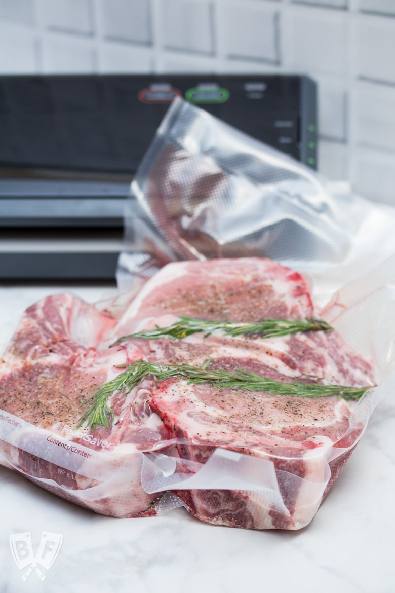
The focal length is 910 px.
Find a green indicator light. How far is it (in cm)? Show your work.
Position in the image: (207, 95)
Opposite edges: (185, 95), (228, 95)
Apparent size = 228 - 185 = 43 px
Actual size ≈ 3.9 cm
Distance = focal length · actual size / apparent size = 910 · 3.9 / 43 = 82.5 cm
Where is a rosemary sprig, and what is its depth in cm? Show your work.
Position in the image: (206, 375)
Opposite edges: (83, 401), (369, 387)
Apparent size = √((369 - 83)² + (401 - 387)²) = 286 px
Actual size ≈ 16.3 cm
Distance = focal length · actual size / apparent size = 910 · 16.3 / 286 = 51.9 cm
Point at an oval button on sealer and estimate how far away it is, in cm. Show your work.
Position in the image: (158, 94)
Opposite edges: (137, 95), (181, 91)
Apparent size = √((181 - 137)² + (95 - 91)²) = 44 px
Actual size ≈ 4.0 cm
Distance = focal length · actual size / apparent size = 910 · 4.0 / 44 = 82.7 cm
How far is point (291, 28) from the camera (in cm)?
85.9
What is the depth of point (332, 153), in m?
0.893
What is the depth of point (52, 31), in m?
0.932
